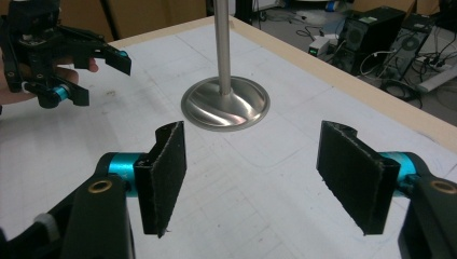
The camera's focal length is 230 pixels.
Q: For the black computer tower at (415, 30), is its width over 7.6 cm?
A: yep
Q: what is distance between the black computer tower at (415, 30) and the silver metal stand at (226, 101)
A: Between the black computer tower at (415, 30) and the silver metal stand at (226, 101), the distance is 157.6 cm.
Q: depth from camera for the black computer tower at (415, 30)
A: Along the camera's viewing axis, the black computer tower at (415, 30) is 136.5 cm out.
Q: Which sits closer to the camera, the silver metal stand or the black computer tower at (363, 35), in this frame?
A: In the comparison between the silver metal stand and the black computer tower at (363, 35), the closer to the camera is the silver metal stand.
